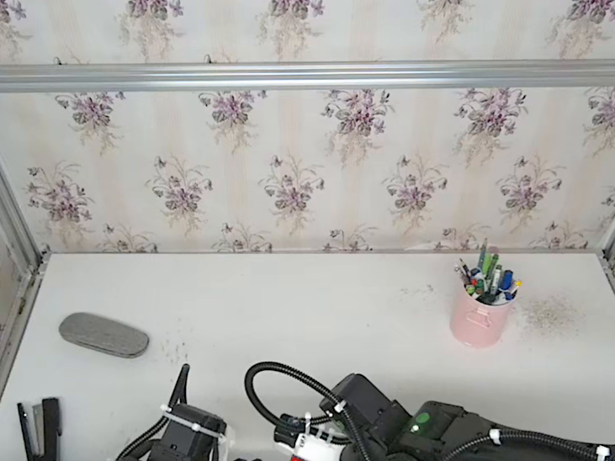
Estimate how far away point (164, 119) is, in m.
1.044
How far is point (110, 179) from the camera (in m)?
1.123
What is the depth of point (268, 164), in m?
1.118
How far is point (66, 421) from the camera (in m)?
0.991
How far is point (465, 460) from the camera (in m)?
0.576
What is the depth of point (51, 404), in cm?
97.4
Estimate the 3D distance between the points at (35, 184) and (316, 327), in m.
0.578
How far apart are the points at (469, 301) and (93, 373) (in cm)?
64.1
